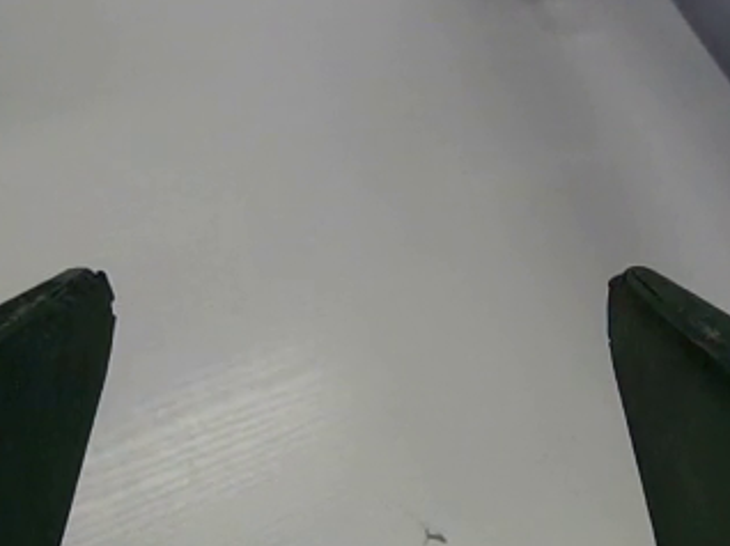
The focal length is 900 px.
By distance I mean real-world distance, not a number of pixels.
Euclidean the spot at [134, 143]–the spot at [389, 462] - 21 cm
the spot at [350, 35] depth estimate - 59 cm
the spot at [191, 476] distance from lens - 41 cm
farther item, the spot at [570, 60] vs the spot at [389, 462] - the spot at [570, 60]
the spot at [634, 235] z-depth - 64 cm
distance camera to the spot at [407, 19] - 62 cm
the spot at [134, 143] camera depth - 47 cm
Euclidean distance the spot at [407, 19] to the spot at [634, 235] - 22 cm
